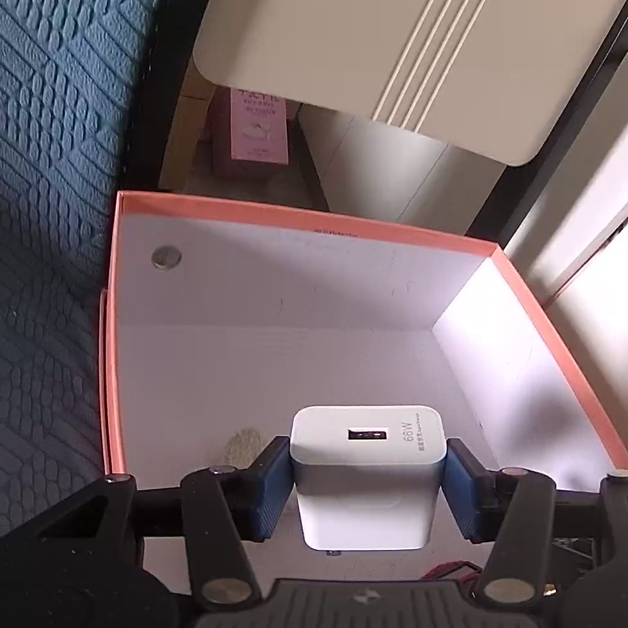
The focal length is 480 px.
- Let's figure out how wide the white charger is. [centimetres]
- It's about 4.1 centimetres across.
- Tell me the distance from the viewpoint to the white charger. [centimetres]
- Estimated at 12.8 centimetres.
